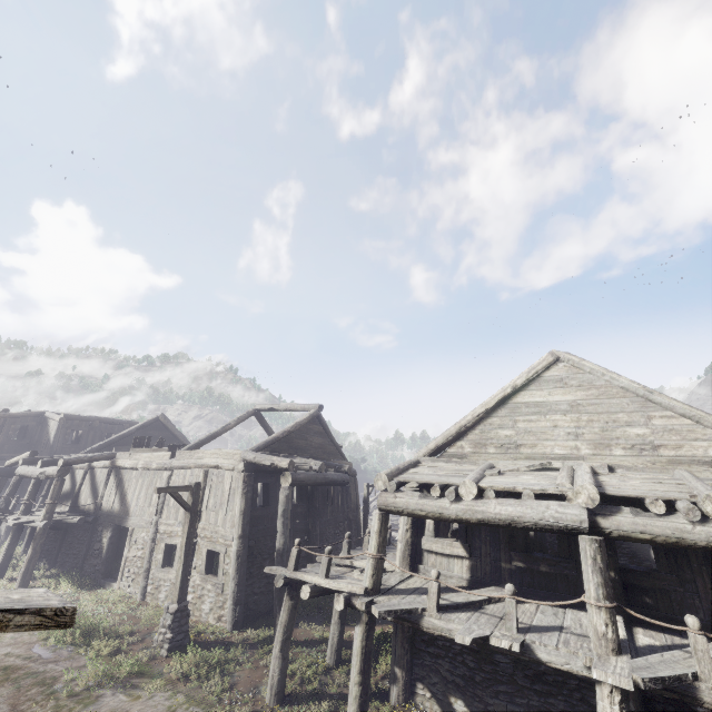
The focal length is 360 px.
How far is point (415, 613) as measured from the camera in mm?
7391

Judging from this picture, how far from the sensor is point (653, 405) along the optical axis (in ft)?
28.1

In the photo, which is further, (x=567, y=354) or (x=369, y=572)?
(x=567, y=354)

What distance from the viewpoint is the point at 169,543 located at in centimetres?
1466

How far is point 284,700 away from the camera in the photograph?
8734 millimetres

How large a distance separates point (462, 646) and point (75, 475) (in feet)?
70.6

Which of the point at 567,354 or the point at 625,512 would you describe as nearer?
the point at 625,512

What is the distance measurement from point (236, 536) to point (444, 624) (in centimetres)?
875

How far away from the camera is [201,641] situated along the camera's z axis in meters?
11.4

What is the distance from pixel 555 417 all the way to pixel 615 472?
178 centimetres

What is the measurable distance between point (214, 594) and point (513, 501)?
11458mm

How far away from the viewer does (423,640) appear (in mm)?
9258

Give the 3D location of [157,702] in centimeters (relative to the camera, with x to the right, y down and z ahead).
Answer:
(-465, 812, 834)

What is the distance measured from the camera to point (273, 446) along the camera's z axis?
16.1 meters

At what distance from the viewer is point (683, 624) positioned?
7.10m

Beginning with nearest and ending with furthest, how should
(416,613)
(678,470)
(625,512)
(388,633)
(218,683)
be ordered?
(625,512)
(416,613)
(678,470)
(218,683)
(388,633)

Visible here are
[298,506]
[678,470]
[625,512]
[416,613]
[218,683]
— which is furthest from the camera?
[298,506]

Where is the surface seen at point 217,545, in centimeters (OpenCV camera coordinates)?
(-524, 718, 1347)

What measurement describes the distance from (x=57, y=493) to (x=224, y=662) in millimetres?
12031

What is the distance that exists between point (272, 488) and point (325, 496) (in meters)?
4.38

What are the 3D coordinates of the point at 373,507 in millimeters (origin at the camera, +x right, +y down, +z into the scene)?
(2154, 18969, 44469)

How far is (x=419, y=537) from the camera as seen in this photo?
33.8ft

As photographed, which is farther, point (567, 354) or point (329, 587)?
point (567, 354)
